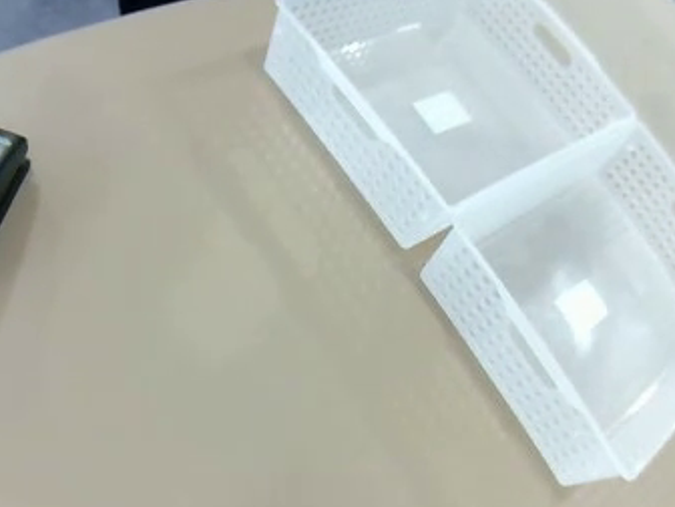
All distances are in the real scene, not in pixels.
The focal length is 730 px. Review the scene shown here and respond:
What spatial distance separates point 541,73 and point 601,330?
26.5cm

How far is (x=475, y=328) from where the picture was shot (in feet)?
1.71

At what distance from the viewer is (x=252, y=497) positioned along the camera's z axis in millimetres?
419

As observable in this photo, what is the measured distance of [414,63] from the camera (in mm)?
670

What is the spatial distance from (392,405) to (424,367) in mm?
41

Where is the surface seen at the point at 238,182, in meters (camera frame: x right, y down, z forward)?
(-0.072, -0.053, 0.530)

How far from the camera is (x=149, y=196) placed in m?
0.49

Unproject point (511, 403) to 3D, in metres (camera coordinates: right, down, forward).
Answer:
(0.130, 0.107, 0.521)

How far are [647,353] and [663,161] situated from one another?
0.18 metres

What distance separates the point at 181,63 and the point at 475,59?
30.1 cm

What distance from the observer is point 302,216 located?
0.54 m

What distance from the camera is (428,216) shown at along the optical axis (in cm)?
51.1

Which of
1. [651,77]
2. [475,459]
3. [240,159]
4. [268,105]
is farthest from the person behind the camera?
[651,77]

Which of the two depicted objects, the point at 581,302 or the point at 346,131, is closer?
the point at 346,131

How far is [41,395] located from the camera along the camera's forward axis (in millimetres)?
400

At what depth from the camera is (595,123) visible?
682 millimetres

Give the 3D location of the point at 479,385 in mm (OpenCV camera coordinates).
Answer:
(106, 94, 524)

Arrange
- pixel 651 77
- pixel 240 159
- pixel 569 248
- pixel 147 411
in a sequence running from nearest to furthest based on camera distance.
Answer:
pixel 147 411 → pixel 240 159 → pixel 569 248 → pixel 651 77

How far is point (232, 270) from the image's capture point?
1.613ft

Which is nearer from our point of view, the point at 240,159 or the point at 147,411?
the point at 147,411

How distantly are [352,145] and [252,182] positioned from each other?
80mm

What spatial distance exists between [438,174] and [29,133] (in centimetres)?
32.8

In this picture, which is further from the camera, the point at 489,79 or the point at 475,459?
the point at 489,79
